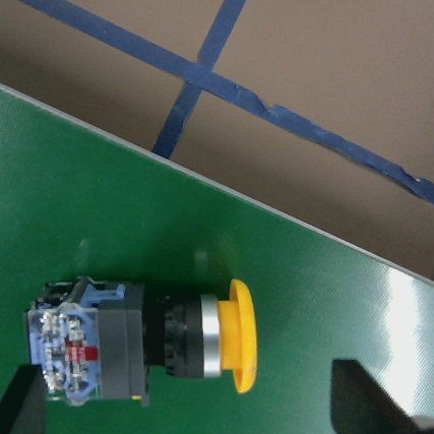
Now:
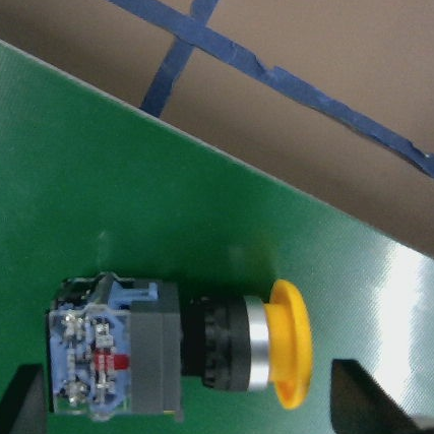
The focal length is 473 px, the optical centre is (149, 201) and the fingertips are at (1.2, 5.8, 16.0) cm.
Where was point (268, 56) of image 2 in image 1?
[269, 96]
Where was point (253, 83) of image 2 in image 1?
[256, 120]
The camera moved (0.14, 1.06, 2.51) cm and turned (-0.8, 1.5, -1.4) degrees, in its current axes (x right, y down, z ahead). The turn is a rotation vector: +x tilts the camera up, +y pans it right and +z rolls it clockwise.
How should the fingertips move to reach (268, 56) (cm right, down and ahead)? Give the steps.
In image 1: (269, 96)
Lens distortion: small
With the camera's turn undone = (269, 96) rotated by (0.8, -1.5, 1.4) degrees = (259, 93)
Shift in y = 93 - 56 = 37 px
Pixels from centre = 93 - 201 = -108 px
Depth = (focal length × move down - pixels from centre × move ahead) / shift = (473 × 1.06 - (-108) × 2.51) / 37 = (501.38 - (-271.08)) / 37 = 772.46 / 37 = 20.9 cm
Right of the camera = (x - centre x) × depth / focal length = (268 - 149) × 20.9 / 473 = 5.3 cm
Down from the camera = (y - centre y) × depth / focal length = (56 - 201) × 20.9 / 473 = -6.4 cm
From the fingertips = (right, down, depth) - fingertips = (5.3, -6.4, 20.9) - (1.2, 5.8, 16.0) = (4.1, -12.2, 4.9) cm
Is that point where the fingertips would close? no
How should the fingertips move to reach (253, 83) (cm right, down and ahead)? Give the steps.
In image 1: (256, 120)
Lens distortion: small
With the camera's turn undone = (256, 120) rotated by (0.8, -1.5, 1.4) degrees = (245, 116)
Shift in y = 116 - 83 = 33 px
Pixels from centre = 116 - 201 = -85 px
Depth = (focal length × move down - pixels from centre × move ahead) / shift = (473 × 1.06 - (-85) × 2.51) / 33 = (501.38 - (-213.35)) / 33 = 714.73 / 33 = 21.7 cm
Right of the camera = (x - centre x) × depth / focal length = (253 - 149) × 21.7 / 473 = 4.8 cm
Down from the camera = (y - centre y) × depth / focal length = (83 - 201) × 21.7 / 473 = -5.4 cm
From the fingertips = (right, down, depth) - fingertips = (4.8, -5.4, 21.7) - (1.2, 5.8, 16.0) = (3.6, -11.2, 5.7) cm
Is that point where the fingertips would close? no
